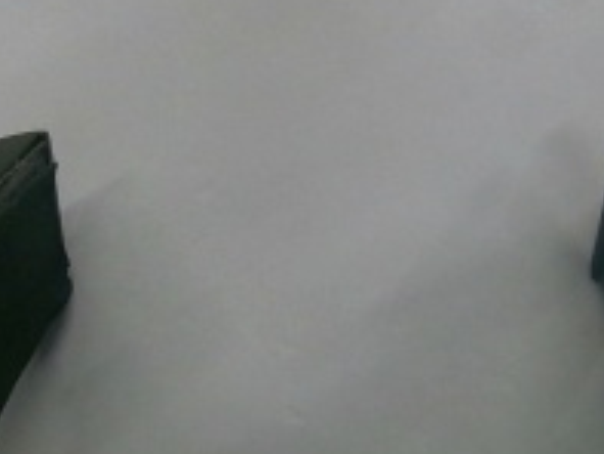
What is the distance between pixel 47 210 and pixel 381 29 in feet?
0.222

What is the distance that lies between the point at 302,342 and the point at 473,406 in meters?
0.026

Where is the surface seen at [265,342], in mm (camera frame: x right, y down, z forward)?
(-6, 17, 100)

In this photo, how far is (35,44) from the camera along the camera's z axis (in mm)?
116

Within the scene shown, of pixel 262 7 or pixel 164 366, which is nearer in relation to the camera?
pixel 164 366

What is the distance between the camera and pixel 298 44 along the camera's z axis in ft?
0.388

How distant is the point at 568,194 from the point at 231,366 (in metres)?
0.061

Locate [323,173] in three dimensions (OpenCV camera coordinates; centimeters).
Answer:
(0.3, -0.9, 11.0)

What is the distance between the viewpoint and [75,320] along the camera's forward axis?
10.0 centimetres

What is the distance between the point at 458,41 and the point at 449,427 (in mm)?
67

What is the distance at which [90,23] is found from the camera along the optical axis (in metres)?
0.118

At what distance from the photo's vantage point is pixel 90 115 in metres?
0.112

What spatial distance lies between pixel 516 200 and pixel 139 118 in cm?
6.4

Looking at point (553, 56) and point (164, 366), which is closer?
point (164, 366)

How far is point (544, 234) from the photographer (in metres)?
0.107

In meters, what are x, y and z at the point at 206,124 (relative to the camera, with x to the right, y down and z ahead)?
(-0.016, -0.017, 0.112)

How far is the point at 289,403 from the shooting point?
3.81 inches

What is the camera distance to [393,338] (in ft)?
0.330

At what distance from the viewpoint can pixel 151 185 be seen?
10.8cm
